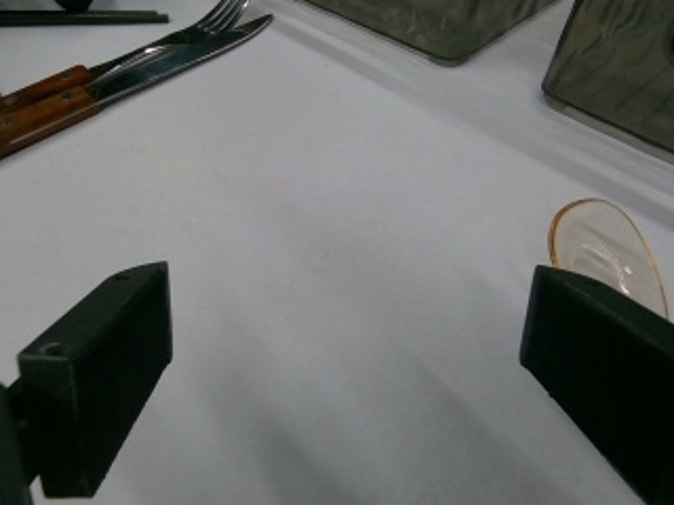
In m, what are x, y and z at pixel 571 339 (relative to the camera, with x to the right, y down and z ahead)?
(0.041, 0.015, 0.083)

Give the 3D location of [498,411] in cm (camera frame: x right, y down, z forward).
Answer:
(4.1, 4.1, 12.0)

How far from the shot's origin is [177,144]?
0.618 ft

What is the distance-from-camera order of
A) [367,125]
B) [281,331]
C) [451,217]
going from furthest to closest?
[367,125]
[451,217]
[281,331]

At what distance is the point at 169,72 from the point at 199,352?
14.9 centimetres

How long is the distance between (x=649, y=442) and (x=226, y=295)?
11.0 centimetres

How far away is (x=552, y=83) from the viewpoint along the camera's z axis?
190mm

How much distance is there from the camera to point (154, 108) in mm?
204

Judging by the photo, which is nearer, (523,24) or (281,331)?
(281,331)

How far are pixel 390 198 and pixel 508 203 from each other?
40 millimetres

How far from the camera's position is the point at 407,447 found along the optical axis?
115 millimetres

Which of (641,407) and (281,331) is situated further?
(281,331)

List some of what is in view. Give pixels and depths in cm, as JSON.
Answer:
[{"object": "translucent spoon", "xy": [607, 251], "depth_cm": 15.0}]

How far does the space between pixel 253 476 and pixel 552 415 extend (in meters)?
0.077

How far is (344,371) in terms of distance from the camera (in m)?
0.127

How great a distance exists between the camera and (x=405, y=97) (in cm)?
20.2

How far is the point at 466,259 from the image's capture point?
0.149m

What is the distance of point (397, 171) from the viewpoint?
0.174 meters
